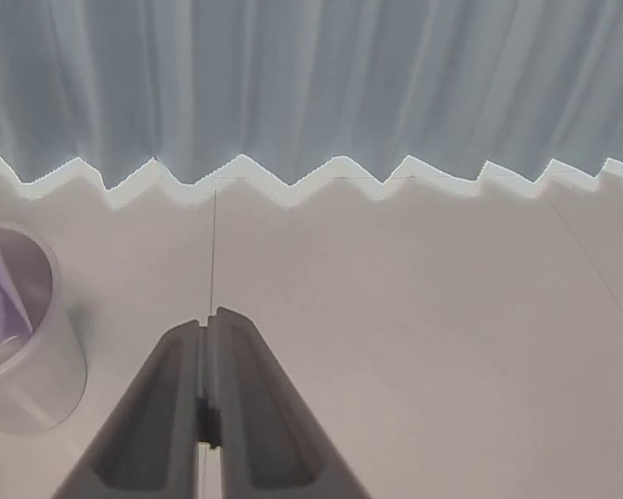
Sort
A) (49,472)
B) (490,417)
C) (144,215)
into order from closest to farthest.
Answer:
(49,472), (490,417), (144,215)

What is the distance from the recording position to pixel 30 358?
379 millimetres

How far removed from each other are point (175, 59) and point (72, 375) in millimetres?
504

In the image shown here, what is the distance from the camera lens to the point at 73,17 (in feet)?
1.728

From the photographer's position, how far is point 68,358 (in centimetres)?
47.3

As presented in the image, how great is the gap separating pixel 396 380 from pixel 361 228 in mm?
287

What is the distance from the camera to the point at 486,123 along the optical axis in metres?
0.821

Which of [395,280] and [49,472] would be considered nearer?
[49,472]

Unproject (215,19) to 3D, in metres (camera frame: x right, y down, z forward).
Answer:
(-0.146, -0.361, 0.586)

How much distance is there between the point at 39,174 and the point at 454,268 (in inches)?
33.62

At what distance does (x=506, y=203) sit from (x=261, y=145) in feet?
1.752

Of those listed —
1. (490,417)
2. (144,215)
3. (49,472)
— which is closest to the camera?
(49,472)

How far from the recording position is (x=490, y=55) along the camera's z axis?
0.706 metres

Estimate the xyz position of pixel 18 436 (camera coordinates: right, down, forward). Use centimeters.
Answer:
(-38.0, 29.0, 50.0)

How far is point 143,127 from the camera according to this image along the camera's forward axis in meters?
0.753

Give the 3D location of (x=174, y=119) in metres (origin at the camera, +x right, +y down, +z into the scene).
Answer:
(-0.250, -0.232, 0.718)

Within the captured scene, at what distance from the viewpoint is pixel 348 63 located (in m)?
0.701

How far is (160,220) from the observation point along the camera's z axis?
78.1cm

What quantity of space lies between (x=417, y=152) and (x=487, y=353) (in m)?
0.428

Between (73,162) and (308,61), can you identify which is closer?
(308,61)

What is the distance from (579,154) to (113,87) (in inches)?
40.50

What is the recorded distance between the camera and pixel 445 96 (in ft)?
2.568
